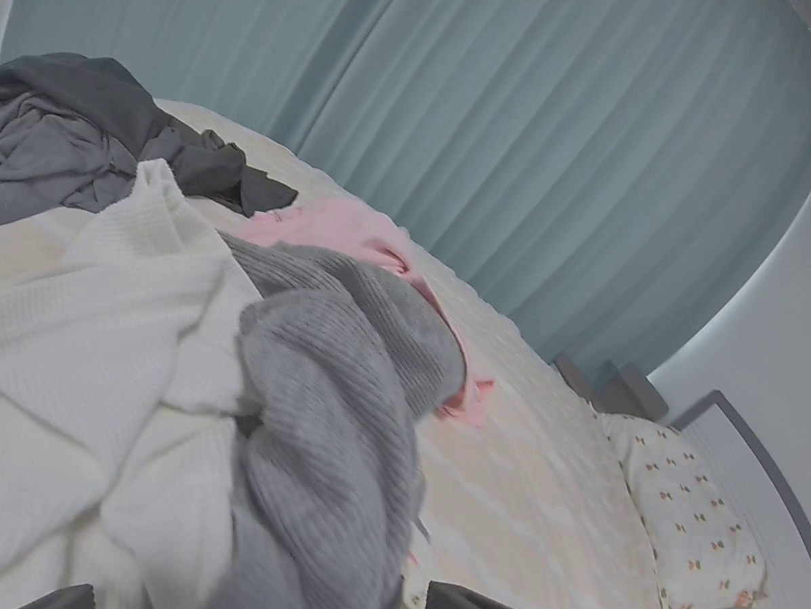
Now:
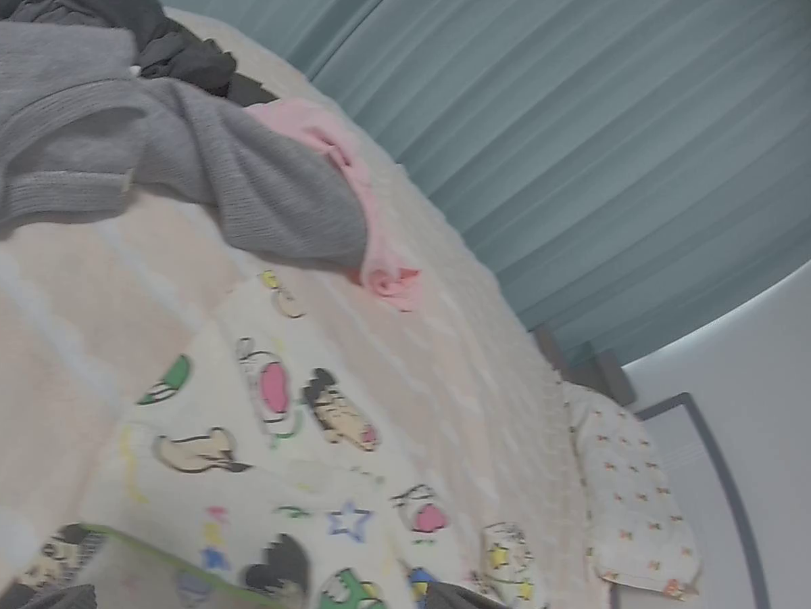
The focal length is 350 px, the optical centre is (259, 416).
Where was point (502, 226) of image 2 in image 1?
[508, 266]
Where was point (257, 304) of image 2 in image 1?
hidden
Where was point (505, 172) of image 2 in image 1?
[502, 211]
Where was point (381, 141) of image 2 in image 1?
[378, 199]
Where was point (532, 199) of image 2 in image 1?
[533, 232]
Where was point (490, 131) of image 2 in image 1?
[482, 172]
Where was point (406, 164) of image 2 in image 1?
[403, 222]
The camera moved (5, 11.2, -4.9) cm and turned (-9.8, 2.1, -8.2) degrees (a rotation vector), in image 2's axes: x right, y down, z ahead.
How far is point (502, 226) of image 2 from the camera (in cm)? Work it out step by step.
Match in image 1: (508, 266)
Lens distortion: too large to triangulate
Depth by eye ≈ 99.5 cm
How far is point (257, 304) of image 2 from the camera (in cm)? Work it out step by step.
Match in image 1: hidden, so can't triangulate
Depth by eye ≈ 22.4 cm
